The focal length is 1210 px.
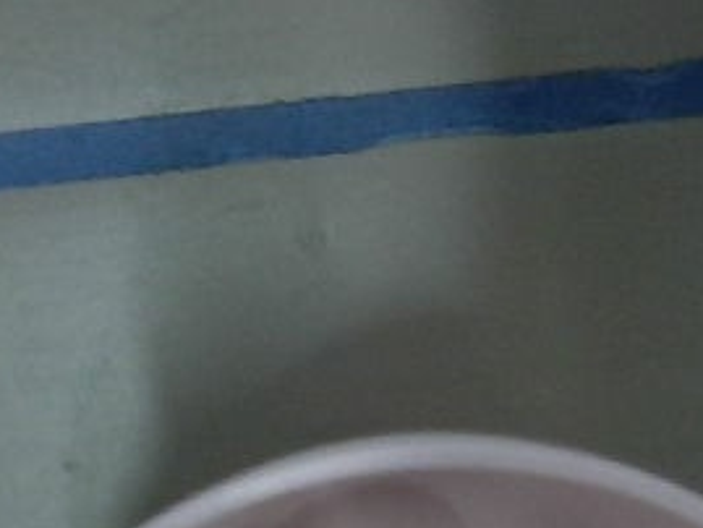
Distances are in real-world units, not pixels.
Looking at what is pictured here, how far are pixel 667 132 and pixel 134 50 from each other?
9.6cm

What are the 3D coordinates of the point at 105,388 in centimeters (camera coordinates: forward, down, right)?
(22.6, 2.3, -4.6)

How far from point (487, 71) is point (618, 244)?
39 mm

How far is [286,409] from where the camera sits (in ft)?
0.744

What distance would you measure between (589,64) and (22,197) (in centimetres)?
10.4

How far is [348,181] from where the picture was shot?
0.223 metres

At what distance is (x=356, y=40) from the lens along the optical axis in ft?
0.722

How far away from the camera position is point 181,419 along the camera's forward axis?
0.743 feet

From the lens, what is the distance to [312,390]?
0.743ft

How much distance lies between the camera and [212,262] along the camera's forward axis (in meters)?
0.224

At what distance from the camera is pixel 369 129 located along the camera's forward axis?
222 millimetres

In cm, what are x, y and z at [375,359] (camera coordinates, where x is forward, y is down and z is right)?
(22.6, 1.8, 0.4)

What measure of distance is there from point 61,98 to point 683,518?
0.422 ft

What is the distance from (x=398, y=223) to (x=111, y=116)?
0.054 meters

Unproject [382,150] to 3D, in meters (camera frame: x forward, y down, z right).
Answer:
(0.222, -0.020, 0.006)

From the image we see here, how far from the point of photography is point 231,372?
226mm

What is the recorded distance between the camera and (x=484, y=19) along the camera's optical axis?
220 mm
